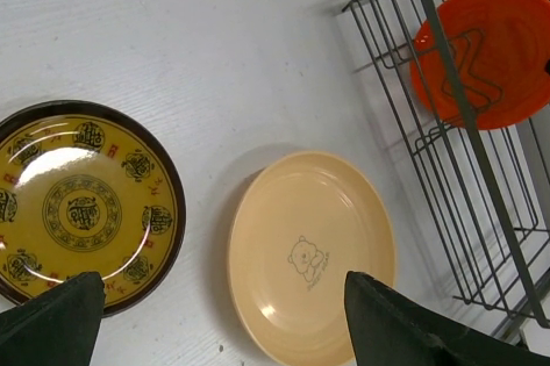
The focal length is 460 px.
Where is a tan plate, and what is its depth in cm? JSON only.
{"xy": [311, 224], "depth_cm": 43.2}
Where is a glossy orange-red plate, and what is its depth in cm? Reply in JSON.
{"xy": [505, 30], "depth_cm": 45.2}
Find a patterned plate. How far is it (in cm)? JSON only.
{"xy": [73, 191], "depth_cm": 31.9}
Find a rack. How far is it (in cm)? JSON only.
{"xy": [494, 187], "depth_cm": 42.2}
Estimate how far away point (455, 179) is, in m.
0.571
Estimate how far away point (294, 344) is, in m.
0.410
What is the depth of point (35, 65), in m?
0.312
